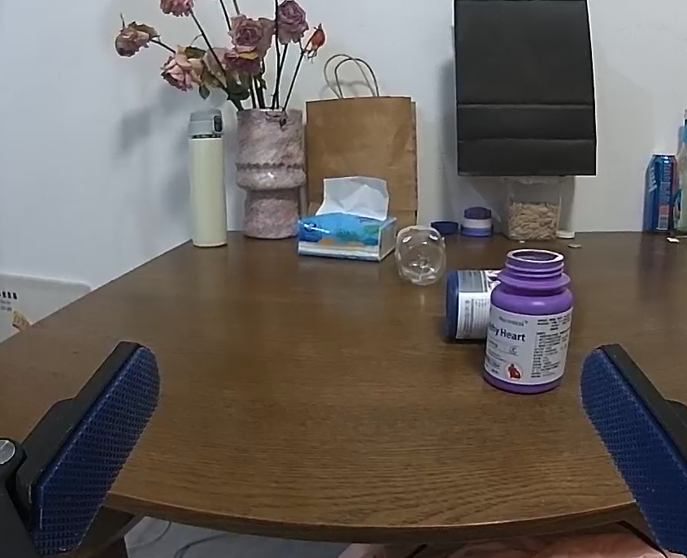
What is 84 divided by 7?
84 divided by 7 is 12.

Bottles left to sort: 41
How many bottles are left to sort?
41 bottles

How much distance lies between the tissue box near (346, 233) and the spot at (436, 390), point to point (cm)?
41.1

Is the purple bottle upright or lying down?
Standing upright

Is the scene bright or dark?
Bright

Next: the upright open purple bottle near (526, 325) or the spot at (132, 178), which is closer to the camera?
upright open purple bottle near (526, 325)

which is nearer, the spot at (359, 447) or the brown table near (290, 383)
spot at (359, 447)

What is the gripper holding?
Nothing

